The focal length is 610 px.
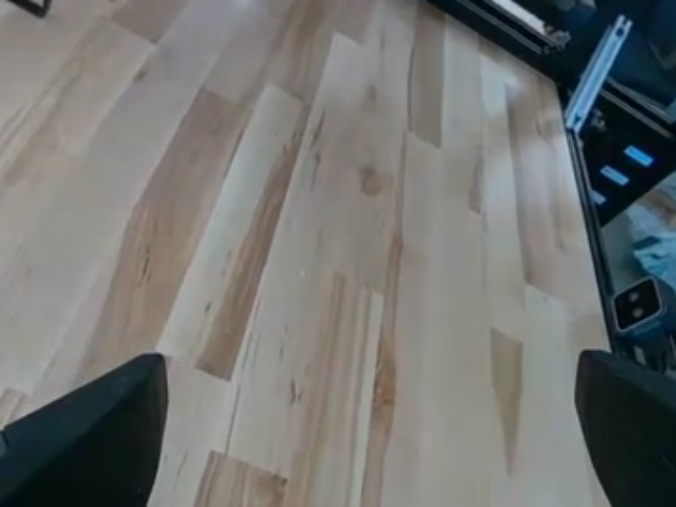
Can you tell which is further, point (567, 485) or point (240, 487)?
point (567, 485)

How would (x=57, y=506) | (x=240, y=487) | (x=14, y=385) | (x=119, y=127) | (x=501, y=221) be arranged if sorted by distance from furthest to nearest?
(x=501, y=221), (x=119, y=127), (x=240, y=487), (x=14, y=385), (x=57, y=506)

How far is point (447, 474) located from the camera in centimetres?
37.0

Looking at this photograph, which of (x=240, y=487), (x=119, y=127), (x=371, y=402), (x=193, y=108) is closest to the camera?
(x=240, y=487)

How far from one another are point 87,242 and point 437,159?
34.3 cm

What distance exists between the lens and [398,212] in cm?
49.9

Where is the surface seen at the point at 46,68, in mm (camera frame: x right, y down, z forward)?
(-193, -122, 399)

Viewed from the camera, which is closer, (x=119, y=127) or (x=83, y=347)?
(x=83, y=347)

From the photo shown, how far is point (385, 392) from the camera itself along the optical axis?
38.3cm

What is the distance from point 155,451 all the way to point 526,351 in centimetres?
41.8

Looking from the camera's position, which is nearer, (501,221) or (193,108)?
(193,108)

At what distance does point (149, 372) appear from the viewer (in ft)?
0.316

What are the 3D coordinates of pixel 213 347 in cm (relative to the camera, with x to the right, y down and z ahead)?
(-7.0, 5.3, 34.1)

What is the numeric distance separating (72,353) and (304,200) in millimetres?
206

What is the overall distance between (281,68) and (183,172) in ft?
0.582

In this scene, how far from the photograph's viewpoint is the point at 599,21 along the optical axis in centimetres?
79.9

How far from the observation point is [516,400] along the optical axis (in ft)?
1.435

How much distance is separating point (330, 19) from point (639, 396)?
60.5 cm

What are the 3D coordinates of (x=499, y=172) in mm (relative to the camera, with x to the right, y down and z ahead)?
(161, -81, 619)

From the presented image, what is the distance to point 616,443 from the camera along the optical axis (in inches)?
3.67

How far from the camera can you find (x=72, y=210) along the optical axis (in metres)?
0.346

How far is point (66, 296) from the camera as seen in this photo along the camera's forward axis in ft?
1.031
